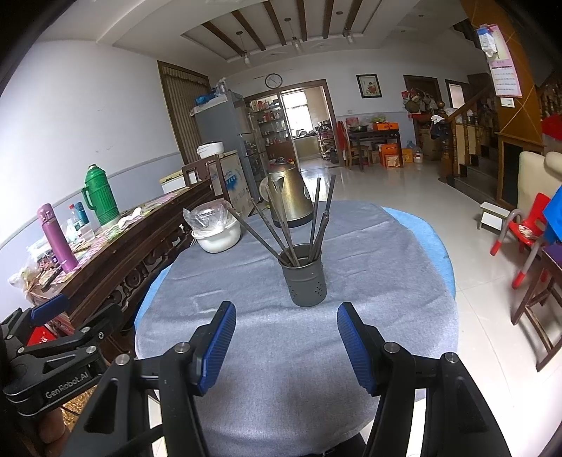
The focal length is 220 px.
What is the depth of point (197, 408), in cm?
25.5
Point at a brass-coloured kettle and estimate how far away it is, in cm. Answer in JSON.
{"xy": [283, 176], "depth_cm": 67.8}
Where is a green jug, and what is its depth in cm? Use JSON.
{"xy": [102, 202], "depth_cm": 73.2}
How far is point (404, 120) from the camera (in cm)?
359.0
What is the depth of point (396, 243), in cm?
50.7
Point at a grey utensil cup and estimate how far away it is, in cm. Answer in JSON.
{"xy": [305, 281], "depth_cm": 37.7}
